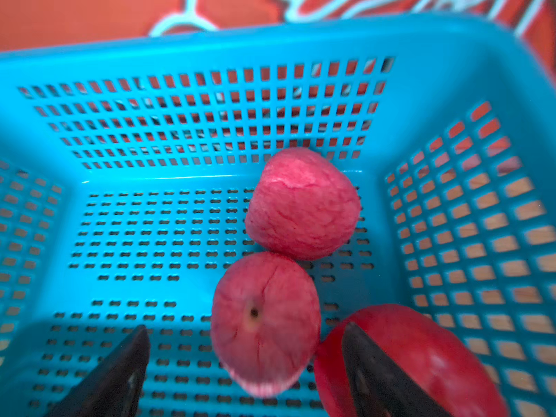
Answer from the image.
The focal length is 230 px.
### If the photo is rotated 90 degrees clockwise, which ends up farther right: the bare red apple seen at [301, 219] or the bare pink apple seen at [266, 315]?
[a] the bare red apple
[b] the bare pink apple
a

### Suppose a haze effect is added that grows stronger toward the top of the picture; which of the bare red apple seen at [301, 219] or the bare pink apple seen at [266, 315] looks hazier?
[a] the bare pink apple
[b] the bare red apple
b

